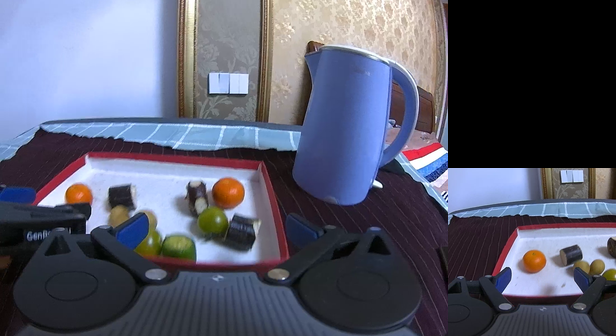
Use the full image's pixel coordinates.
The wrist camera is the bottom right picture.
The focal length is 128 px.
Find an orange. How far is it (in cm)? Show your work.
Position in the image: (534, 261)
Endpoints: (531, 249), (537, 272)
Apparent size = sqrt((537 - 531)^2 + (272 - 249)^2) = 24 px
Real size: about 4.2 cm
Depth = focal length * real size / apparent size = 128 * 4.2 / 24 = 22.4 cm
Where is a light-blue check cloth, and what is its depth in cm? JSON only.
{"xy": [561, 209], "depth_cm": 48.9}
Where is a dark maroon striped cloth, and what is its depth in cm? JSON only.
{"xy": [459, 244], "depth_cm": 33.5}
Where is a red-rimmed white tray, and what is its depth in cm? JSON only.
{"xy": [506, 252], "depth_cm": 24.4}
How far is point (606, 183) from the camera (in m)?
0.901
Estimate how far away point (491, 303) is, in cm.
6.4
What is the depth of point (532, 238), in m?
0.321
